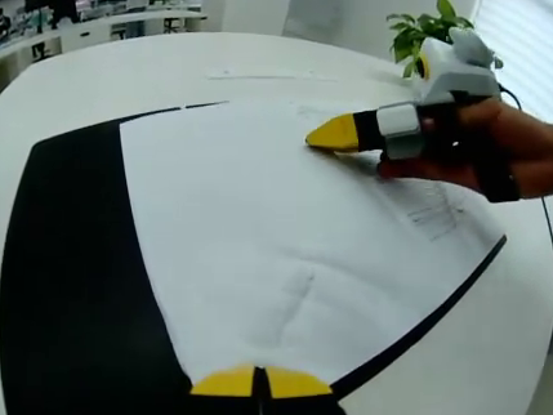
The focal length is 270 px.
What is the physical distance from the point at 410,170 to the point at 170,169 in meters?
0.200

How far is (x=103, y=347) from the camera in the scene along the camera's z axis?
0.103 meters

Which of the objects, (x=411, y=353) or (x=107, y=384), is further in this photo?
(x=411, y=353)

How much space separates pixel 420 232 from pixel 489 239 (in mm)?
110

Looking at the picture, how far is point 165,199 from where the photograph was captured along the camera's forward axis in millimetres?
182

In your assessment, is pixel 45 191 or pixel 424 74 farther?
pixel 424 74

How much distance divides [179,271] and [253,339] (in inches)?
2.22

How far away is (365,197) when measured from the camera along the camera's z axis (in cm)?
22.0

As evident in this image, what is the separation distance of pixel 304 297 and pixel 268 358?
41 mm

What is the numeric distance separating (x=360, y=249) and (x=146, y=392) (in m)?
0.155

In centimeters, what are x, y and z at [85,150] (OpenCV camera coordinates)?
(-18.2, -6.2, 21.3)

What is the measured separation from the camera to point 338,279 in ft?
0.513

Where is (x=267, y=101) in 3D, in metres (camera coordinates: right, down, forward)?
(-0.010, -0.137, 0.330)

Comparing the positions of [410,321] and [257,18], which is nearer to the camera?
[410,321]

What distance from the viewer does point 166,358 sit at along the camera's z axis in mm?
108

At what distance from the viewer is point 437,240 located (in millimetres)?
201

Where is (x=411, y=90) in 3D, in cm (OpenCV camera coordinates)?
(43.7, -38.8, 74.6)

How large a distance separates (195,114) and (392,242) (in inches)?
9.36

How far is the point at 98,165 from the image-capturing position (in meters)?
0.199

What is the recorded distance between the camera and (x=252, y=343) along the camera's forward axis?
0.120 m

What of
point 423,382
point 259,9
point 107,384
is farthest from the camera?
point 259,9

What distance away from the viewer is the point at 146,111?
0.283 meters

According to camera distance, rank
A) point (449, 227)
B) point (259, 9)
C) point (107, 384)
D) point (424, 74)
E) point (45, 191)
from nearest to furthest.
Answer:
1. point (107, 384)
2. point (45, 191)
3. point (424, 74)
4. point (449, 227)
5. point (259, 9)
